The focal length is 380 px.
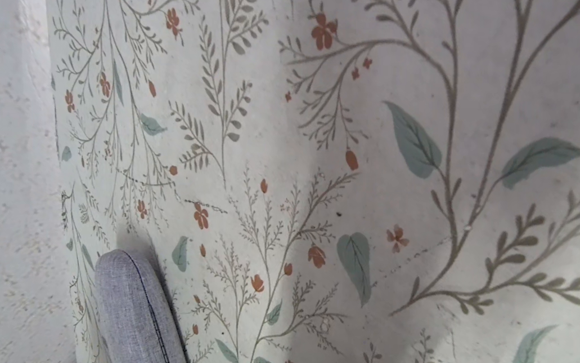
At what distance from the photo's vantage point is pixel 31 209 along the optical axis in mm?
470

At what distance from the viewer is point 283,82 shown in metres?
0.19

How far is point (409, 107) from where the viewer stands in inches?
5.68

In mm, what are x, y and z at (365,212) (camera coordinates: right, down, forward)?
(35, 13, 165)

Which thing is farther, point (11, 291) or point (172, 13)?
point (11, 291)

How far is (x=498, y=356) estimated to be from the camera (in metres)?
0.13

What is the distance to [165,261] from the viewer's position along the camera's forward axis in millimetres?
308

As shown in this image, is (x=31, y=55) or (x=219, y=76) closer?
(x=219, y=76)

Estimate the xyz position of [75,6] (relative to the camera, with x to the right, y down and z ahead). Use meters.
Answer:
(-0.157, -0.119, 0.332)

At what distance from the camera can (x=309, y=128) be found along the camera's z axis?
182mm

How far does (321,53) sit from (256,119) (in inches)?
2.05

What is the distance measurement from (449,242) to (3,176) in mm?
464

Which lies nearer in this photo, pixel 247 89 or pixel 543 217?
pixel 543 217

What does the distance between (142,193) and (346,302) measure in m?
0.20

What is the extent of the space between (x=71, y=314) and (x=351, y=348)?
45.8cm

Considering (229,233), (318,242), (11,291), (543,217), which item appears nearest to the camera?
(543,217)

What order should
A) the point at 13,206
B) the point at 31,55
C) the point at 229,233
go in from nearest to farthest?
the point at 229,233 → the point at 31,55 → the point at 13,206

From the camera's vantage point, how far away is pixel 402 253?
155mm

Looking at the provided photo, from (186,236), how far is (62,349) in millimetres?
426

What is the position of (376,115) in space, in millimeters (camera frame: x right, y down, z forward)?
(36, -25, 155)

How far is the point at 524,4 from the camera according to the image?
4.44 inches

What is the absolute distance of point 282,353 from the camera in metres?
0.22

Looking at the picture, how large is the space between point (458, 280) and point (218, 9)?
17.3 centimetres
